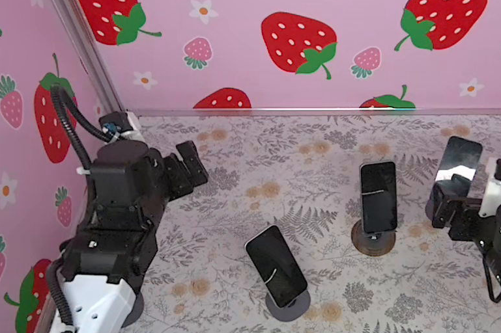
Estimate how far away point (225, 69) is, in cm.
117.5
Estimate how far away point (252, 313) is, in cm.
90.6
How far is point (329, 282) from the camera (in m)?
0.942
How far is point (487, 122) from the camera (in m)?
1.218
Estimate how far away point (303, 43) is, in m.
1.115
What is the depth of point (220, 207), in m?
1.052
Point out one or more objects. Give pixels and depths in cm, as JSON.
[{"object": "grey stand", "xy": [288, 312], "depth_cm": 89.9}, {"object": "black phone centre wood stand", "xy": [378, 181], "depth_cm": 90.9}]
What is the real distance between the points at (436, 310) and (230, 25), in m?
0.750
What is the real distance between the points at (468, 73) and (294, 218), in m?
0.573
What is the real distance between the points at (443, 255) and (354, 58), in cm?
50.7
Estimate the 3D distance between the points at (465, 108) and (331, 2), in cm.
48.5
